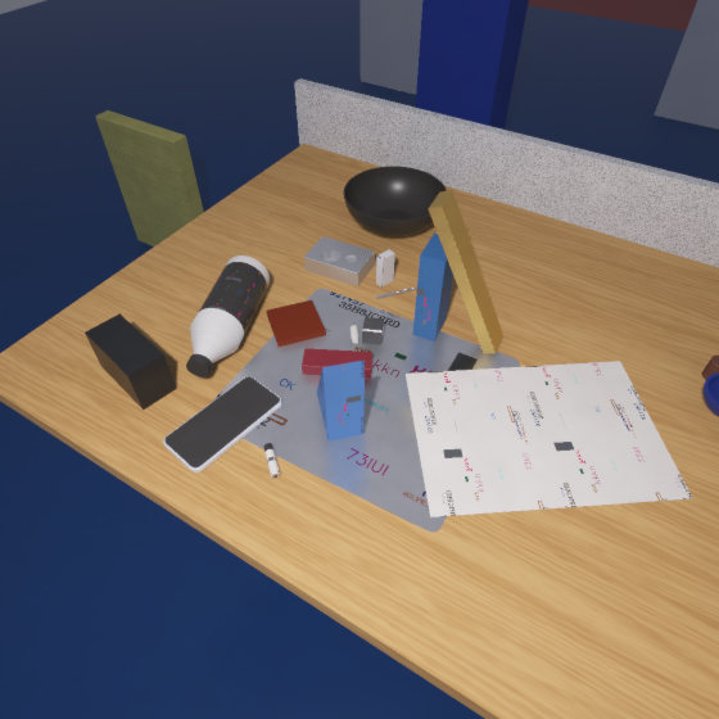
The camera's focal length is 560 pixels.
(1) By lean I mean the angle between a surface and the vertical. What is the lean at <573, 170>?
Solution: around 0°
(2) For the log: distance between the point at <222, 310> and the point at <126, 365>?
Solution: around 140 mm
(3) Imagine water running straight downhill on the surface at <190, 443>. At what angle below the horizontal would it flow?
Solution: around 0°
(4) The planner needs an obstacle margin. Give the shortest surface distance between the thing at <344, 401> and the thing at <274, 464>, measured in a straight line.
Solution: around 66 mm
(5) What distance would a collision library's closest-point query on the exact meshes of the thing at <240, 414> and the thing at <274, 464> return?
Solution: around 32 mm
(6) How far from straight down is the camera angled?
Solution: around 43°
